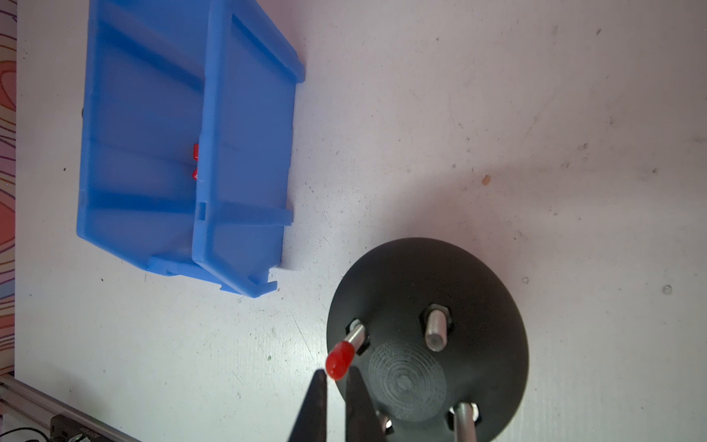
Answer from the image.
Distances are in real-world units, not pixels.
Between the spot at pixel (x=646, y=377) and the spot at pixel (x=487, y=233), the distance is 5.1 in.
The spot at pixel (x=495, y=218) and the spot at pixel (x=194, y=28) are 11.9 in apart.
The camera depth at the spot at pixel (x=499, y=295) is 5.3 in.
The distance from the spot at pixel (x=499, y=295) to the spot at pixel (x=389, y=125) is 6.5 in.
